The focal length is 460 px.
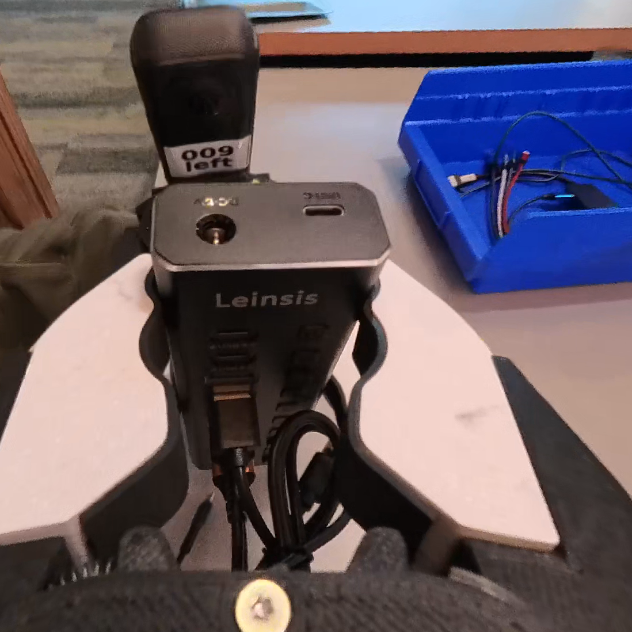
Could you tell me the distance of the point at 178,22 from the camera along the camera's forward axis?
0.476ft

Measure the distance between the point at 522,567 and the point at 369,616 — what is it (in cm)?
2.3

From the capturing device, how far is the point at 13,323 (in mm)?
294

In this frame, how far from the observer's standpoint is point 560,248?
378 millimetres

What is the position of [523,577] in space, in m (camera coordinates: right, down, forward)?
(0.024, 0.031, 0.063)

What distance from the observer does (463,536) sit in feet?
0.22

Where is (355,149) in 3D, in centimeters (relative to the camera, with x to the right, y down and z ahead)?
(3.9, -19.8, 54.0)

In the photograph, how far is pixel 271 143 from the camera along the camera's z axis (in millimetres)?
536

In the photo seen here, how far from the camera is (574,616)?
60 mm

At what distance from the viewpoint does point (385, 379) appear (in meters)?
0.09

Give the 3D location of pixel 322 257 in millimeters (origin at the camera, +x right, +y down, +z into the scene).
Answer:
(0, -13, 99)

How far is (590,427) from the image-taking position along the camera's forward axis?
360 mm

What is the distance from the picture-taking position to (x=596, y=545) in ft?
0.22
